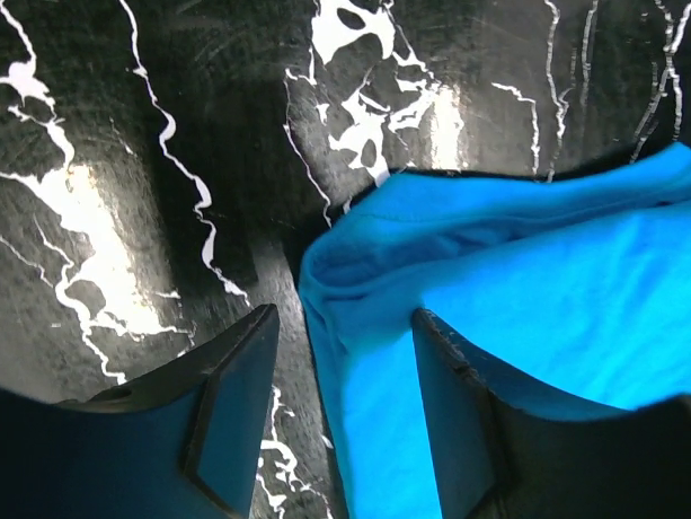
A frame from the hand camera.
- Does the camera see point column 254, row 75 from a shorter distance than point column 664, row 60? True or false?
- true
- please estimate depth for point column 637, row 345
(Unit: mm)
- Maybe 200 mm.
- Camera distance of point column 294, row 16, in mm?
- The camera is 132 mm from point column 294, row 16.
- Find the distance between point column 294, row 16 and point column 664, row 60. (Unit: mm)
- 157 mm
